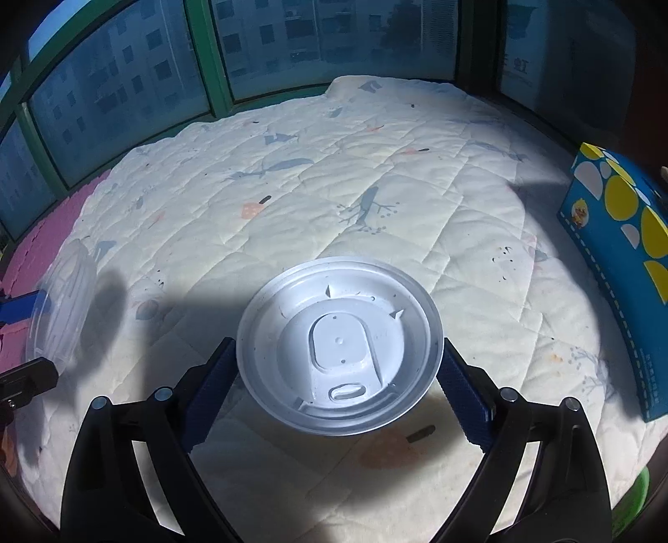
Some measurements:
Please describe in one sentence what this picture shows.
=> A black gripper with blue pads holds a round white plastic lid above a quilted, patterned white cloth, with a blue and yellow box to the right and green-framed windows in the background.
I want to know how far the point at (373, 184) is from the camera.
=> 22.4 centimetres
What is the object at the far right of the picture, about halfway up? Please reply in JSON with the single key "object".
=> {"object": "blue box with yellow and white spots"}
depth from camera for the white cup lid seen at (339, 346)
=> 11.5 centimetres
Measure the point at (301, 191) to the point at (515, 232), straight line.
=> 19.2 centimetres
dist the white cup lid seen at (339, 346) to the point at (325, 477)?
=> 6.8 centimetres
